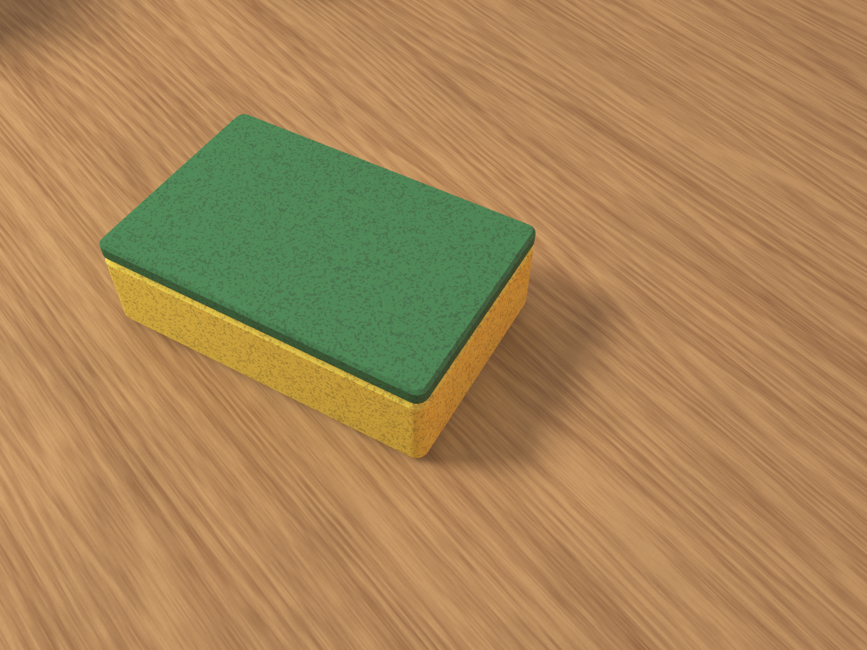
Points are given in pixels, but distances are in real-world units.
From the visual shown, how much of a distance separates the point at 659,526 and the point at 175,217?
6.77 inches

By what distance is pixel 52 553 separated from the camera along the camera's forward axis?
0.836 ft

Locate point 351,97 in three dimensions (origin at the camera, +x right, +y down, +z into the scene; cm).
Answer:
(-3.4, -9.4, 38.5)

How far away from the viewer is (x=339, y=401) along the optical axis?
10.71 inches

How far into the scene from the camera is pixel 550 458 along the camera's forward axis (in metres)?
0.28

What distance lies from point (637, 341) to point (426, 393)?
90 mm

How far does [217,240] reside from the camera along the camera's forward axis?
28.2cm

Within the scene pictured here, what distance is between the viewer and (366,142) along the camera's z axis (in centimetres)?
36.6

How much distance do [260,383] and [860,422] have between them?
18.7 cm

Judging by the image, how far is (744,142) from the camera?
37.0cm

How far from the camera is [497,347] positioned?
0.993 feet

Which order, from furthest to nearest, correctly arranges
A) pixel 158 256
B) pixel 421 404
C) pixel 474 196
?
pixel 474 196 > pixel 158 256 > pixel 421 404

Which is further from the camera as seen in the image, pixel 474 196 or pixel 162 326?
pixel 474 196

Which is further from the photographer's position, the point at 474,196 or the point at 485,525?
the point at 474,196

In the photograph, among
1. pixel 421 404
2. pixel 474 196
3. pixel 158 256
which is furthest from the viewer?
pixel 474 196

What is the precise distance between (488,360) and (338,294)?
0.185 ft

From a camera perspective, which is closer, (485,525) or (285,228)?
(485,525)

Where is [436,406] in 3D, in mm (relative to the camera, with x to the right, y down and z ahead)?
(1, 23, 263)

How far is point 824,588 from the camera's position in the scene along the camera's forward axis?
0.827ft

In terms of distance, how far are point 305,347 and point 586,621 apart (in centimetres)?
10.6

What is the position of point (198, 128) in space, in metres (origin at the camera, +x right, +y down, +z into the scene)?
(-0.094, -0.079, 0.370)

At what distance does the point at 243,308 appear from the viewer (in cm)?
26.5

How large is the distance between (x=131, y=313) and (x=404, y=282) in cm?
9.5
